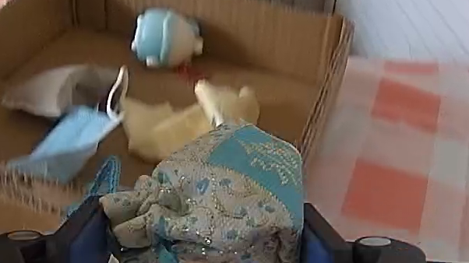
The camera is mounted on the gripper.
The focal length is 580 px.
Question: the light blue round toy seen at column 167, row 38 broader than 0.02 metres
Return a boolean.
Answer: true

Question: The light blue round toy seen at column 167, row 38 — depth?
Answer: around 45 centimetres

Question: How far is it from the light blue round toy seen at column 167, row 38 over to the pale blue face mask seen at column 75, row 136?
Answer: around 13 centimetres

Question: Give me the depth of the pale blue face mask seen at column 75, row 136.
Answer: around 35 centimetres

